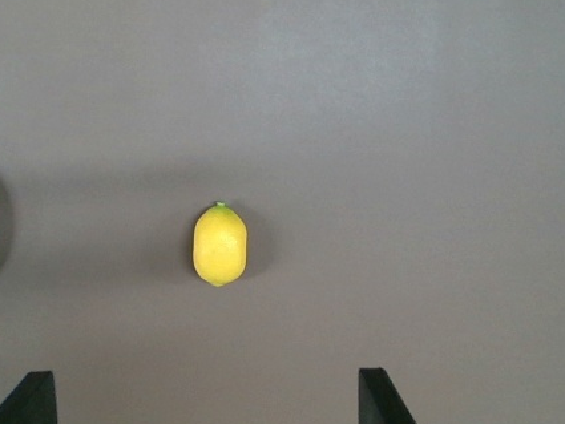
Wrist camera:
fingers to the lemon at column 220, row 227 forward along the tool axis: 15.2 inches
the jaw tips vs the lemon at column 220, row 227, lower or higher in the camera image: lower
